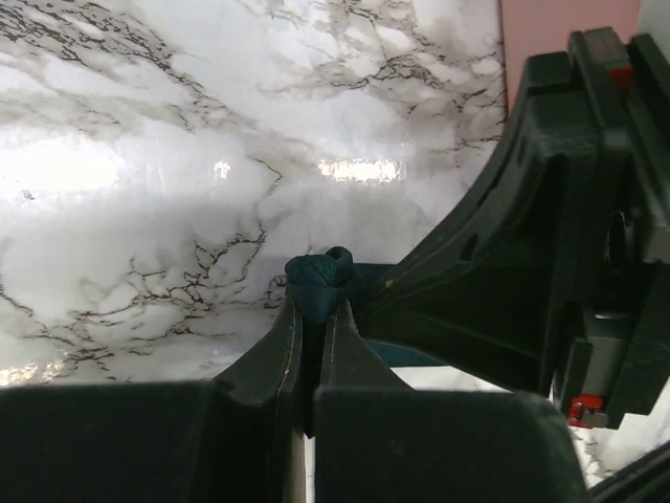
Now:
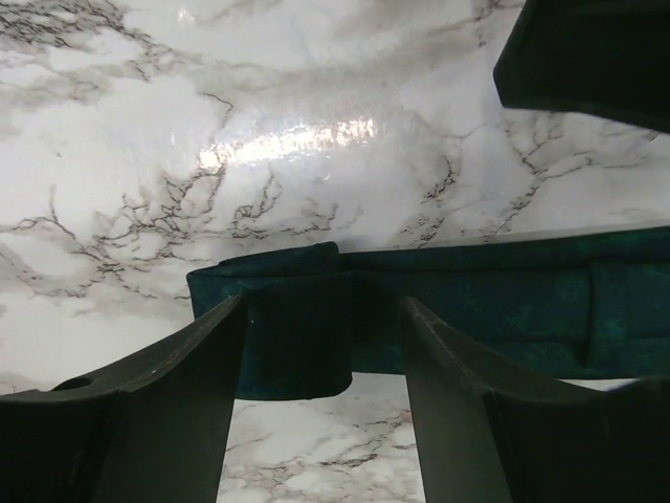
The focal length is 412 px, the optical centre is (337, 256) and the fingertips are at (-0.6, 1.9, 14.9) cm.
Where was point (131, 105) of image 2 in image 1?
[164, 153]
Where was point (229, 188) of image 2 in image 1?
[267, 256]
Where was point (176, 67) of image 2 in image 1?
[227, 126]
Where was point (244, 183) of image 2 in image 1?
[283, 252]
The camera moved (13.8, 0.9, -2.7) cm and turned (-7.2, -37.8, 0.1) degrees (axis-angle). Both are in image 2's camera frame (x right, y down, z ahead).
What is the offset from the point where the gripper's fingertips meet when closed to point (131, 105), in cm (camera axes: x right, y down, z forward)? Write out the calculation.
Match in image 1: (164, 153)
Lens distortion: small
Corrected for the turn = (164, 153) rotated by (7.2, 37.8, -0.1) degrees = (447, 101)
Shift in x = 447 - 131 = 316 px
Pixels from centre = 447 - 337 = 110 px
Depth = (focal length · move right - pixels from centre · move ahead) / shift = (412 · 13.8 - 110 · (-2.7)) / 316 = (5685.6 - (-297)) / 316 = 5982.6 / 316 = 18.9 cm
Right of the camera ≈ -9.6 cm
Down from the camera ≈ -7.1 cm
Offset = (right, down, depth) - fingertips = (-9.6, -7.1, 18.9) - (-0.6, 1.9, 14.9) = (-9.0, -9.0, 4.0) cm
Would the fingertips close on that exact spot? no
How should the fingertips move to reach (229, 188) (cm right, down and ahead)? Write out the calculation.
Match in image 1: (267, 256)
Lens distortion: small
Corrected for the turn = (267, 256) rotated by (7.2, 37.8, -0.1) degrees = (559, 199)
Shift in x = 559 - 229 = 330 px
Pixels from centre = 559 - 337 = 222 px
Depth = (focal length · move right - pixels from centre · move ahead) / shift = (412 · 13.8 - 222 · (-2.7)) / 330 = (5685.6 - (-599.4)) / 330 = 6285 / 330 = 19.0 cm
Right of the camera = (x - centre x) · depth / focal length = (229 - 337) · 19.0 / 412 = -5.0 cm
Down from the camera = (y - centre y) · depth / focal length = (188 - 256) · 19.0 / 412 = -3.1 cm
Offset = (right, down, depth) - fingertips = (-5.0, -3.1, 19.0) - (-0.6, 1.9, 14.9) = (-4.4, -5.0, 4.1) cm
Would the fingertips close on that exact spot? no
